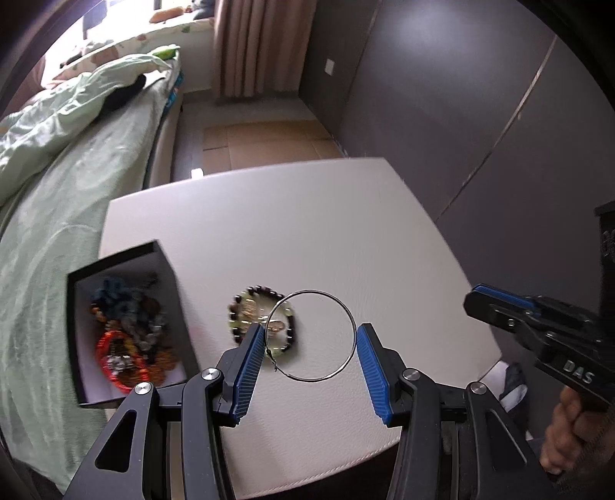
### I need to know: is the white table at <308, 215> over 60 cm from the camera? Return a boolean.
false

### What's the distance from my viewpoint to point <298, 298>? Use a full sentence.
From where the picture was taken, point <298, 298> is about 22.3 cm away.

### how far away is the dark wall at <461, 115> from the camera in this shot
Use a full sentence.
In camera coordinates, the dark wall at <461, 115> has a depth of 45.9 cm.

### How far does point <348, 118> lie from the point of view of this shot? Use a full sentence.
The camera is separated from point <348, 118> by 97.1 cm.

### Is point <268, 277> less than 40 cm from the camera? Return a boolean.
true

